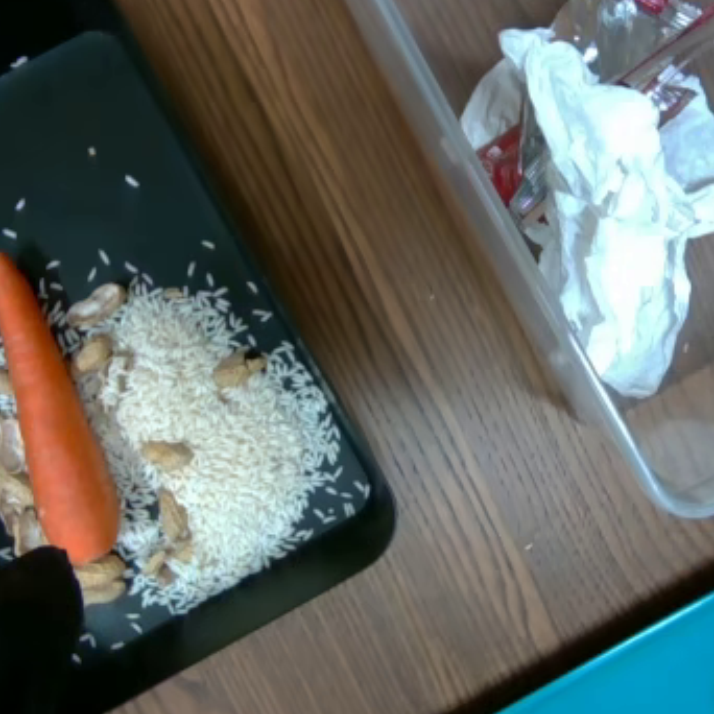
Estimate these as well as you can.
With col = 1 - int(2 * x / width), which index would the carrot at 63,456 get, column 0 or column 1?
column 1
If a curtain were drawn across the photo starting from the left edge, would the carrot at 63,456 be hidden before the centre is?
yes
